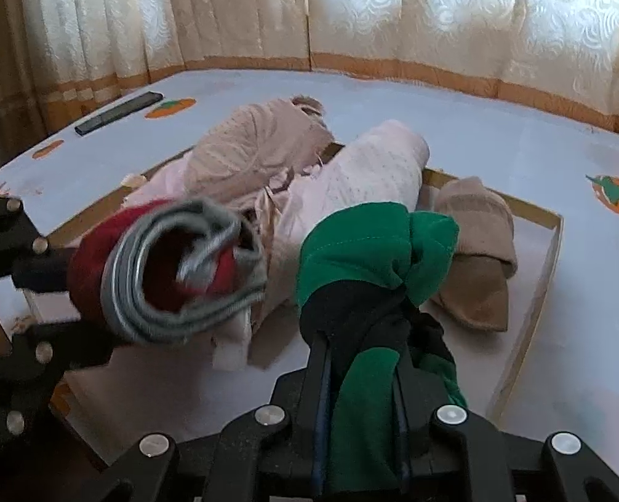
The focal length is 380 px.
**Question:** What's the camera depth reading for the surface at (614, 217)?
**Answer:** 21.7 centimetres

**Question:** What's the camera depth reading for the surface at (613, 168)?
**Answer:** 27.2 centimetres

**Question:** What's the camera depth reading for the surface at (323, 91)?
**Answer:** 45.5 centimetres

